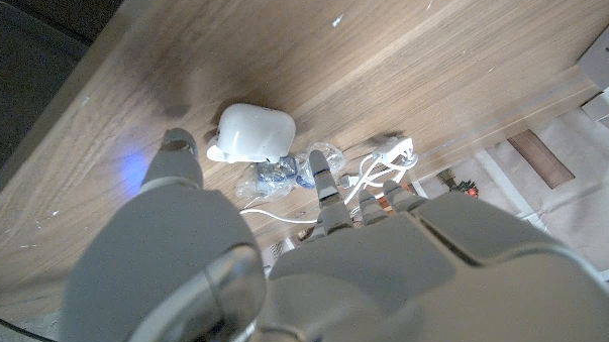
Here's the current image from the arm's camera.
Tell me the distance from the camera to the spot at 416,93. In inches, please. Format: JSON -> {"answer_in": 8.9}
Tell me the distance from the camera to the spot at 573,42. In inches, please. Format: JSON -> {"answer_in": 9.5}
Tell me the distance from the camera to the spot at 243,166. In inches, please. Format: JSON -> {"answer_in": 9.4}
Tell me the distance from the camera to the spot at 279,144. In inches, please. Format: JSON -> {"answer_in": 6.8}
Tell me the distance from the camera to the spot at 294,111. In inches, please. Format: JSON -> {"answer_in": 7.3}
Tell me the distance from the camera to the spot at 276,243. In inches, please. Format: JSON -> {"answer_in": 35.0}
What's the depth to the spot at 469,174, in inches? Format: JSON -> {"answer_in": 24.7}
